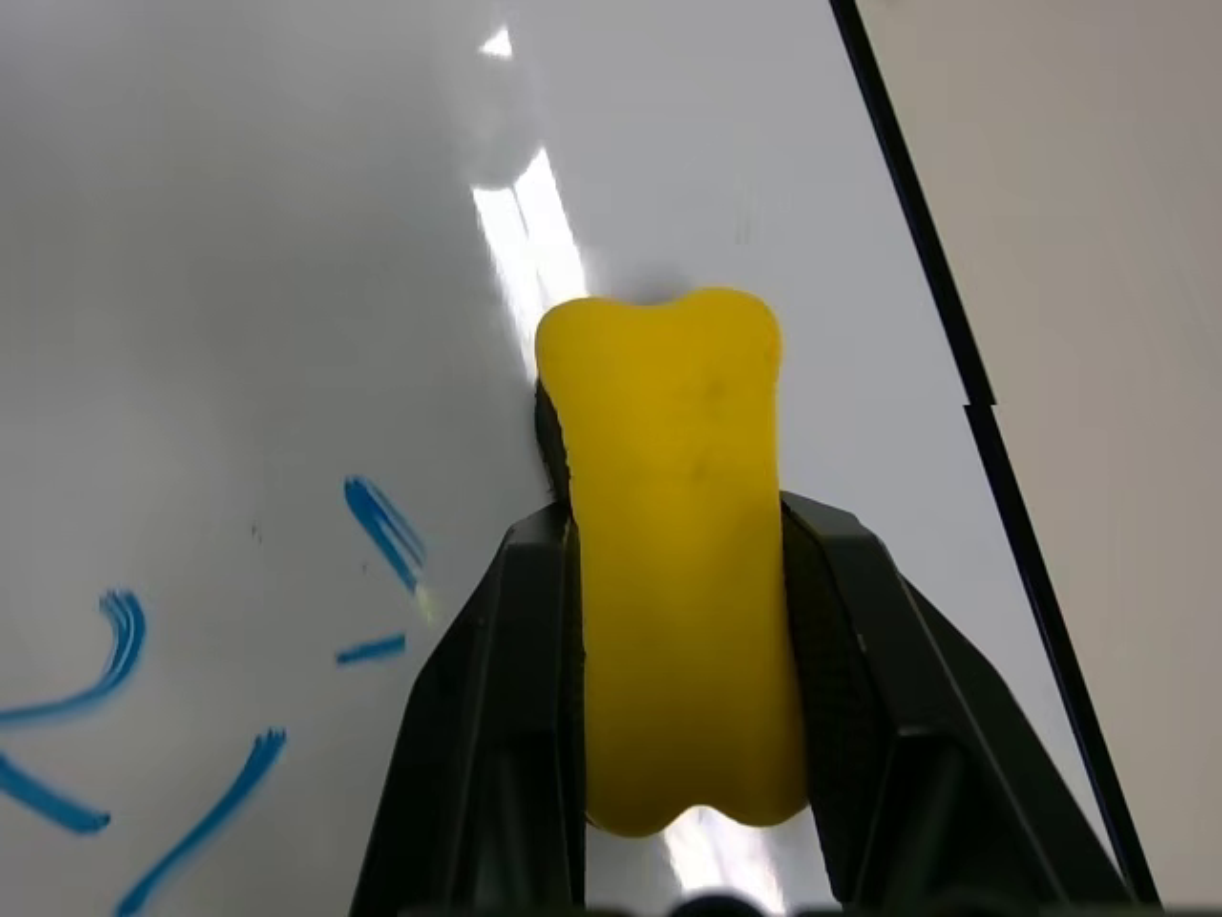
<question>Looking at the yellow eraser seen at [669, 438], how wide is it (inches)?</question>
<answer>1in</answer>
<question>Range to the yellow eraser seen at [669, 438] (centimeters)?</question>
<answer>9cm</answer>
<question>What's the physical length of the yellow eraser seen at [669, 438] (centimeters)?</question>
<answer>6cm</answer>
